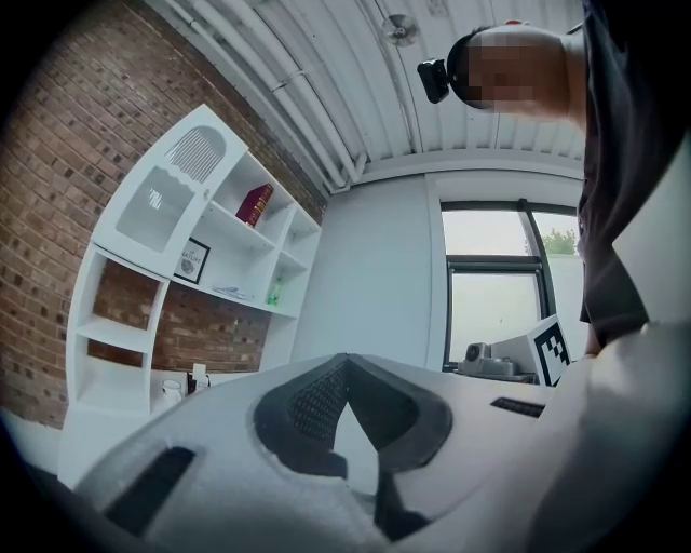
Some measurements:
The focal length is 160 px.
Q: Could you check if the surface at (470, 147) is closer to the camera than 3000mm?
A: Yes
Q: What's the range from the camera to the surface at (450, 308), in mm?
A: 1148mm
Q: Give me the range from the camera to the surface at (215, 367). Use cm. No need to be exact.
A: 73cm
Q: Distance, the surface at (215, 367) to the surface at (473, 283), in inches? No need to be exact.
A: 76in
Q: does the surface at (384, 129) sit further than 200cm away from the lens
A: No
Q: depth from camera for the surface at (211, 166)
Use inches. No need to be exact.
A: 18in
